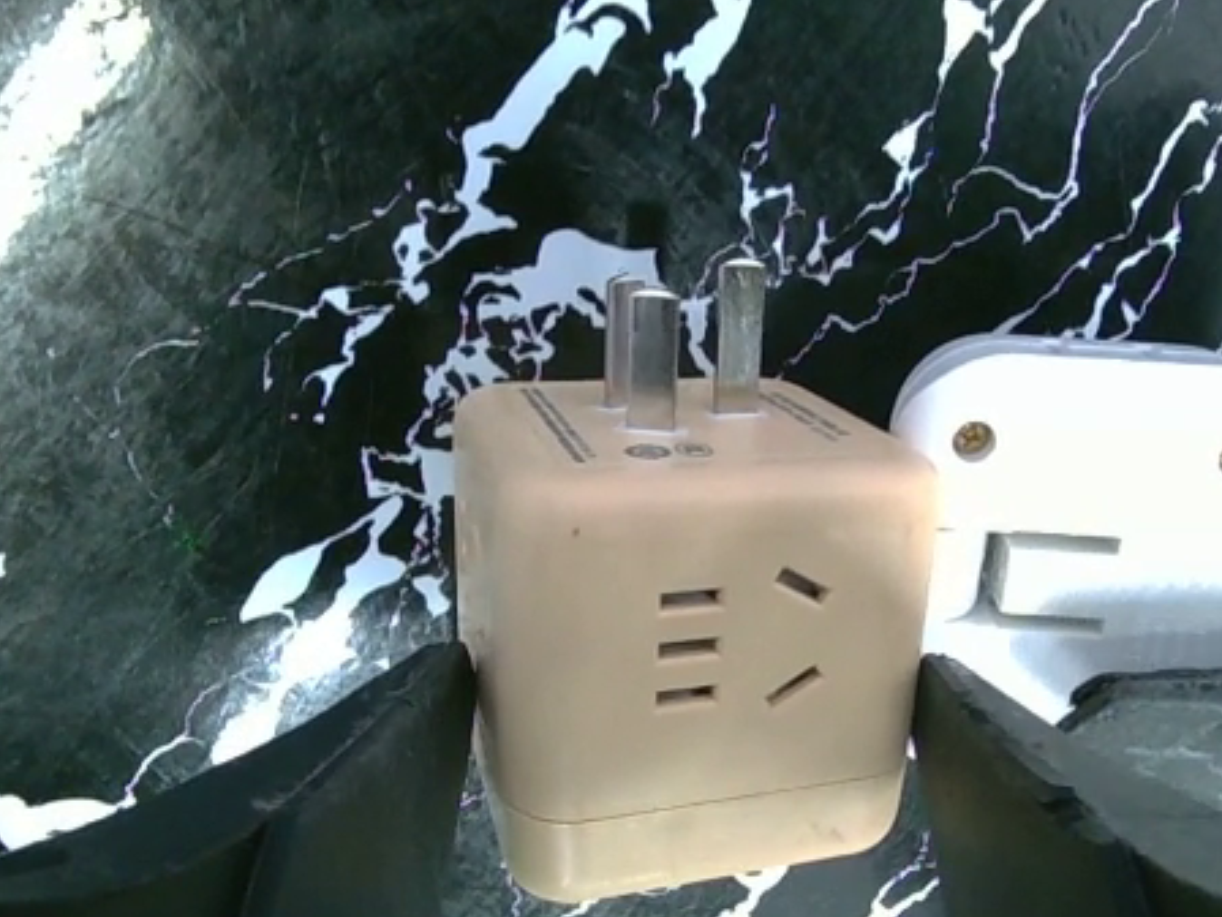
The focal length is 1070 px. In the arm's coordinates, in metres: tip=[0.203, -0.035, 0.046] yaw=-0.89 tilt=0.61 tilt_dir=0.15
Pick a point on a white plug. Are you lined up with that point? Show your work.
White plug: at (1114, 540)
Going straight down, the gripper lands at: (695, 686)
Gap right in the picture ≈ 0.061 m
Gap up in the picture ≈ 0.019 m
Picture right, in the arm's axes = (cos(yaw), sin(yaw)) = (cos(-0.89), sin(-0.89)) = (0.629, -0.777)
Picture up, in the arm's axes = (-sin(yaw), cos(yaw)) = (0.777, 0.629)
Move = gap right × picture right + gap up × picture up = 0.061 × (0.629, -0.777) + 0.019 × (0.777, 0.629) = (0.053, -0.035) m
New position = tip + move = (0.203, -0.035) + (0.053, -0.035) = (0.256, -0.070) m
Length of the move = √(0.053² + (-0.035)²) = 0.064 m
Lined up (within 0.02 m)? 0.064 ≥ 0.02, so no
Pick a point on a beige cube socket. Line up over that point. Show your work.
Beige cube socket: at (679, 621)
Going straight down, the gripper lands at: (695, 686)
Gap right in the picture ≈ -0.008 m
Gap up in the picture ≈ 0.018 m
Picture right, in the arm's axes = (cos(yaw), sin(yaw)) = (cos(-0.89), sin(-0.89)) = (0.629, -0.777)
Picture up, in the arm's axes = (-sin(yaw), cos(yaw)) = (0.777, 0.629)
Move = gap right × picture right + gap up × picture up = -0.008 × (0.629, -0.777) + 0.018 × (0.777, 0.629) = (0.009, 0.018) m
New position = tip + move = (0.203, -0.035) + (0.009, 0.018) = (0.212, -0.017) m
Length of the move = √(0.009² + 0.018²) = 0.02012 m
Lined up already (within 0.02 m)? 0.02012 ≥ 0.02, so no
